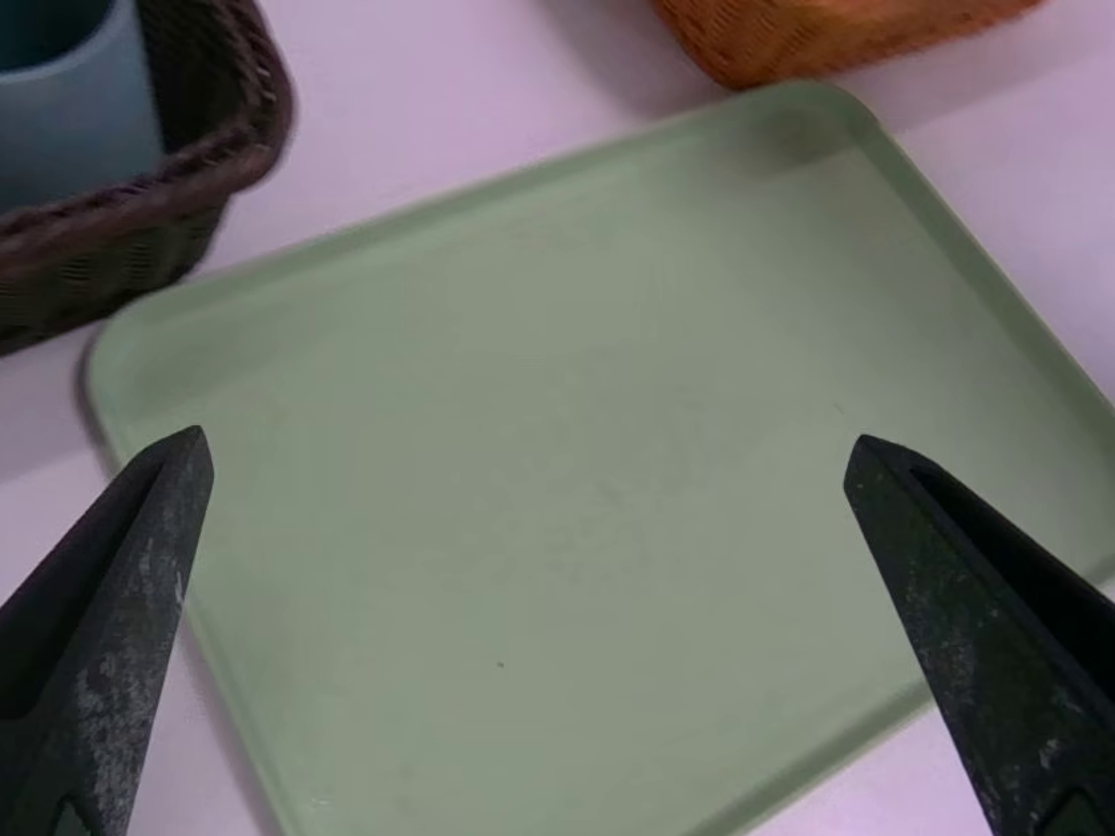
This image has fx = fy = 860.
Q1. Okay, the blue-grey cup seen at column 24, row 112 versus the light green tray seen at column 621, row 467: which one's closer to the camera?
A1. The blue-grey cup

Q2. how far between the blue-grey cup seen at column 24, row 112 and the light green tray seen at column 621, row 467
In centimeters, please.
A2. 23 centimeters

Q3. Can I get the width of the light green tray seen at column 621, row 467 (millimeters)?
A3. 275 millimeters

